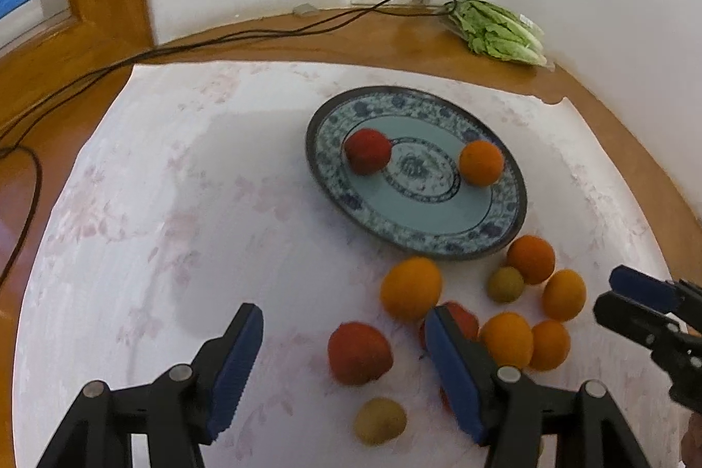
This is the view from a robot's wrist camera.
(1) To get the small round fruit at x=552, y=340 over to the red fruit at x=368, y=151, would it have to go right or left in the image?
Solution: left
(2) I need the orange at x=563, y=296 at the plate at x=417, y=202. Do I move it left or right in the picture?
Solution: left
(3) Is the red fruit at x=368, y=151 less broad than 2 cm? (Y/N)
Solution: N
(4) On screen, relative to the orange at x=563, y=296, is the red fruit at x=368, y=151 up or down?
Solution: up
